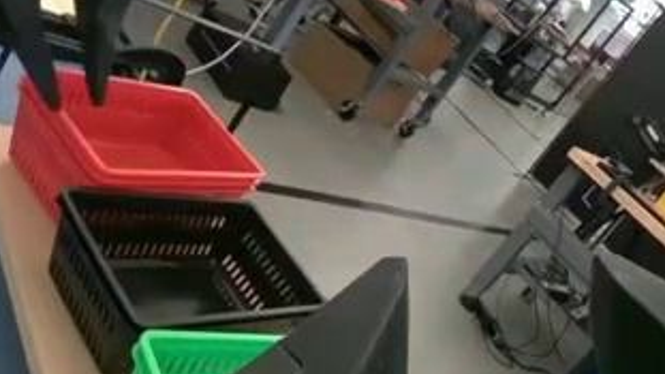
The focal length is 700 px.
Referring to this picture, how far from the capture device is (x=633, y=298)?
0.273ft

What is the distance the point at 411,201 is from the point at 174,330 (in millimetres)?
3023

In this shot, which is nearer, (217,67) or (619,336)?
(619,336)

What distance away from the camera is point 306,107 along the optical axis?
11.478 ft

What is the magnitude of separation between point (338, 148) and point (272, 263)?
2.849 meters

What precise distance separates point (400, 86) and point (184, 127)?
10.830ft

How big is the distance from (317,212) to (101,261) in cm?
234.7

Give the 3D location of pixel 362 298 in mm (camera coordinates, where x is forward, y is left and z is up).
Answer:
(88, -4, -14)

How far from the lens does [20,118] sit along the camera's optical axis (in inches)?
19.19

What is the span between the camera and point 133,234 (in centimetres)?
46.8

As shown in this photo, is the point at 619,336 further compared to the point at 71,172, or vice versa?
the point at 71,172

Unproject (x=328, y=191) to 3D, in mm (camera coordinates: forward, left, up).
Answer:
(2913, 8, -16)

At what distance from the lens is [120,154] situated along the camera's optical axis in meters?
0.546

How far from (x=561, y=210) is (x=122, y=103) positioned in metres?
2.671

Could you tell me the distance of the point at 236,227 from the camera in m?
0.517

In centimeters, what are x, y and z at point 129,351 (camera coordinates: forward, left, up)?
(39.3, 10.7, -8.8)

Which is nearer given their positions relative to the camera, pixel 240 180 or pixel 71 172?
pixel 71 172

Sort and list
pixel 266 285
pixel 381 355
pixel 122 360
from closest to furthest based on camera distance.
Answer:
pixel 381 355 < pixel 122 360 < pixel 266 285

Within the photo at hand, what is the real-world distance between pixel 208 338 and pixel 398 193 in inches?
118.20

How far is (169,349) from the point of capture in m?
0.351

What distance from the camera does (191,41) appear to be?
323.2cm

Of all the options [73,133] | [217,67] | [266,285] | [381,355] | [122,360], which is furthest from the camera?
[217,67]

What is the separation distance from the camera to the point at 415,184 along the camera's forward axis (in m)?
3.556
